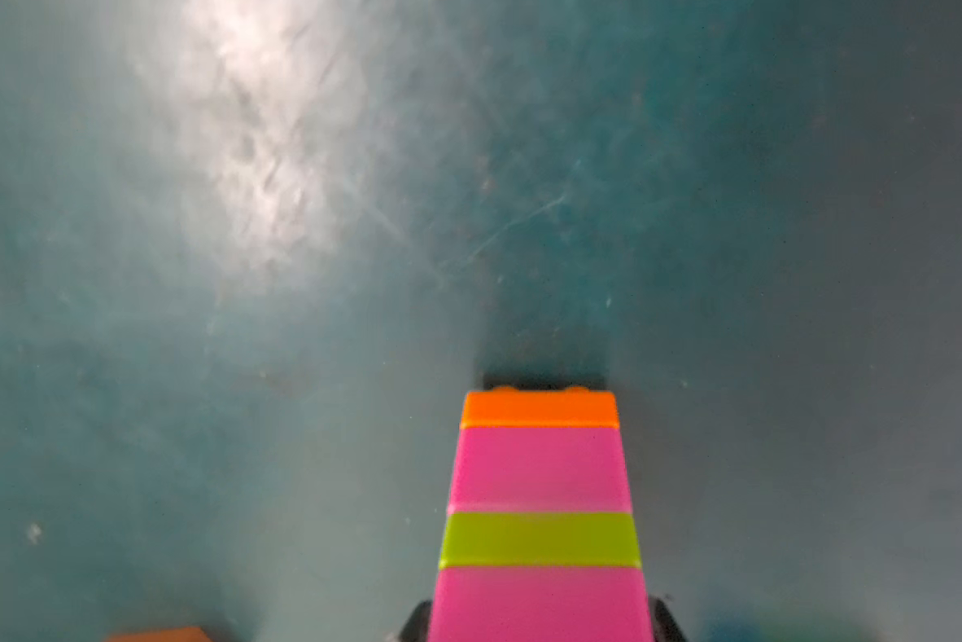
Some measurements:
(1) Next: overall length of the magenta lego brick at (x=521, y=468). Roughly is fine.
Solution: It's about 3 centimetres long.
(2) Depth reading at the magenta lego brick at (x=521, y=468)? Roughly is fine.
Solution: The depth is 10 centimetres.
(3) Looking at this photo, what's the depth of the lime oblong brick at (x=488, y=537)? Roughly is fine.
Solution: Its depth is about 9 centimetres.
